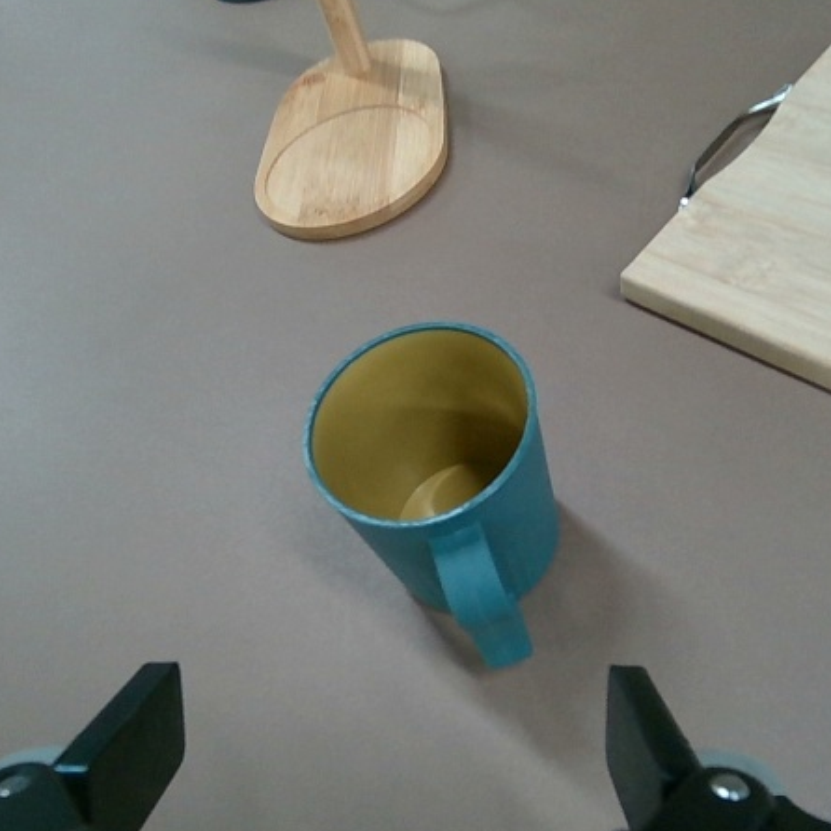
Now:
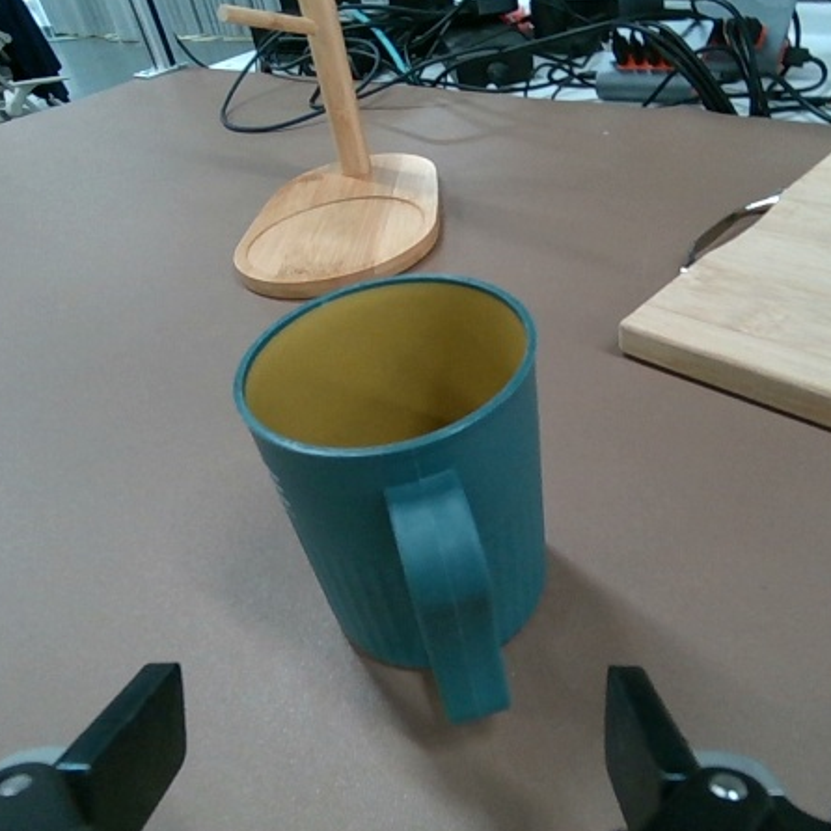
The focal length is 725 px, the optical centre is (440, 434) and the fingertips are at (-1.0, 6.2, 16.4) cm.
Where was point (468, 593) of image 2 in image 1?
[496, 615]
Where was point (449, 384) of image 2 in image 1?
[466, 410]
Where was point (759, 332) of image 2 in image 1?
[745, 283]
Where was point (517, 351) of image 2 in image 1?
[520, 395]
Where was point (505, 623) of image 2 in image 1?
[526, 578]
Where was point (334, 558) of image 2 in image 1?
[394, 566]
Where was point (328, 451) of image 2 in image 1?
[385, 522]
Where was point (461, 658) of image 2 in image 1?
[494, 642]
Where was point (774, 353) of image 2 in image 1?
[757, 308]
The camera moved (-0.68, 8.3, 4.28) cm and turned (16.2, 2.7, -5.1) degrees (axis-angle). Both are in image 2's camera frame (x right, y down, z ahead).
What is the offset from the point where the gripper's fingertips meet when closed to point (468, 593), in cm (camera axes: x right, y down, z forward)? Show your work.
In image 1: (496, 615)
Lens distortion: small
With the camera's turn undone = (496, 615) rotated by (-16.2, -2.7, 5.1) degrees = (438, 859)
Shift in y = 859 - 593 = 266 px
Pixels from centre = 859 - 434 = 425 px
Depth = (focal length * move down - pixels from centre * move ahead) / shift = (725 * 8.3 - 425 * 4.28) / 266 = (6017.5 - 1819) / 266 = 4198.5 / 266 = 15.8 cm
Right of the camera = (x - centre x) * depth / focal length = (468 - 440) * 15.8 / 725 = 0.6 cm
Down from the camera = (y - centre y) * depth / focal length = (593 - 434) * 15.8 / 725 = 3.5 cm
From the fingertips = (right, down, depth) - fingertips = (0.6, 3.5, 15.8) - (-1.0, 6.2, 16.4) = (1.6, -2.7, -0.6) cm
Would the fingertips close on that exact spot? no
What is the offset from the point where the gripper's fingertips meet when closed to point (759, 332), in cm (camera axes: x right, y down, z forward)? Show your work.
In image 1: (745, 283)
Lens distortion: small
With the camera's turn undone = (745, 283) rotated by (-16.2, -2.7, 5.1) degrees = (705, 516)
Shift in y = 516 - 332 = 184 px
Pixels from centre = 516 - 434 = 82 px
Depth = (focal length * move down - pixels from centre * move ahead) / shift = (725 * 8.3 - 82 * 4.28) / 184 = (6017.5 - 350.96) / 184 = 5666.54 / 184 = 30.8 cm
Right of the camera ≈ 13.7 cm
Down from the camera ≈ -4.4 cm
From the fingertips = (right, down, depth) - fingertips = (13.7, -4.4, 30.8) - (-1.0, 6.2, 16.4) = (14.7, -10.6, 14.4) cm
Would the fingertips close on that exact spot? no
